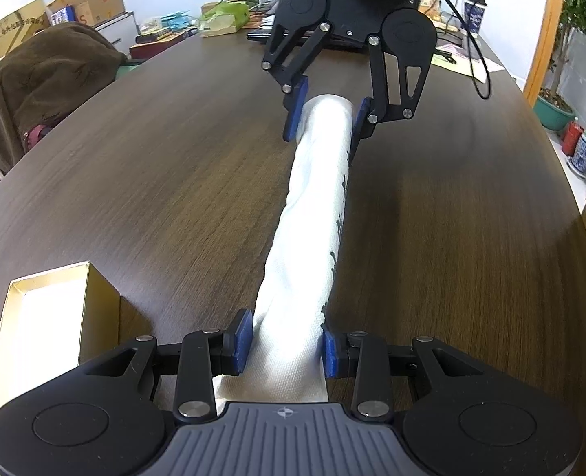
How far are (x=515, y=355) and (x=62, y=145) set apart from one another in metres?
0.610

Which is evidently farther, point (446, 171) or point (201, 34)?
point (201, 34)

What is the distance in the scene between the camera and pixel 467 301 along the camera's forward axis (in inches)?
7.47

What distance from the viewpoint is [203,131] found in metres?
0.336

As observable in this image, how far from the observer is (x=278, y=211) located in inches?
9.79

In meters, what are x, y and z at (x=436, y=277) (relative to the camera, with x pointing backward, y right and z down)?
(-0.204, 0.105, 0.028)

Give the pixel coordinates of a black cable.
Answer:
(474, 62)

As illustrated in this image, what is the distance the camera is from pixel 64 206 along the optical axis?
0.275 meters

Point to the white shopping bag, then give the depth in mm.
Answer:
[311,217], 172 mm

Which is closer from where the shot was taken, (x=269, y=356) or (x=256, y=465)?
(x=256, y=465)

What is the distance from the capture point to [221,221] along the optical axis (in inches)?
9.68

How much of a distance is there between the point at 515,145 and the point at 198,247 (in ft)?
1.331

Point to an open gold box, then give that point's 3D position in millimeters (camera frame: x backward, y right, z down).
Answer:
(101, 295), at (-168, -126, 37)

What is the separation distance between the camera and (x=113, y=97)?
0.456 metres

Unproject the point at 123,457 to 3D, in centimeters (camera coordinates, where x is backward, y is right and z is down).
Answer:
(-4.1, -3.3, 4.3)

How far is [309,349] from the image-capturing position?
0.126m

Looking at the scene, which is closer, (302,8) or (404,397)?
(404,397)

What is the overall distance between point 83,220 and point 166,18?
1.424m

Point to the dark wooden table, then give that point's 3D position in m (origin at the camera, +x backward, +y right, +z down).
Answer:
(139, 185), at (-0.283, -0.158, -0.055)

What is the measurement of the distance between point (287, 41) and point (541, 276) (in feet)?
0.989

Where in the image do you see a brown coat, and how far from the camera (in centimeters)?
[46,91], 73.4 centimeters

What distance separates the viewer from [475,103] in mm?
381
